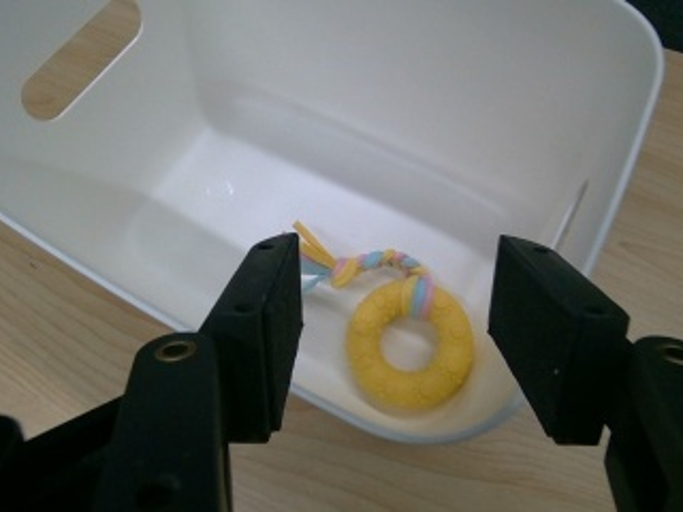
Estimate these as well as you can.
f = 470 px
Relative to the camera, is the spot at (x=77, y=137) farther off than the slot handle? nope
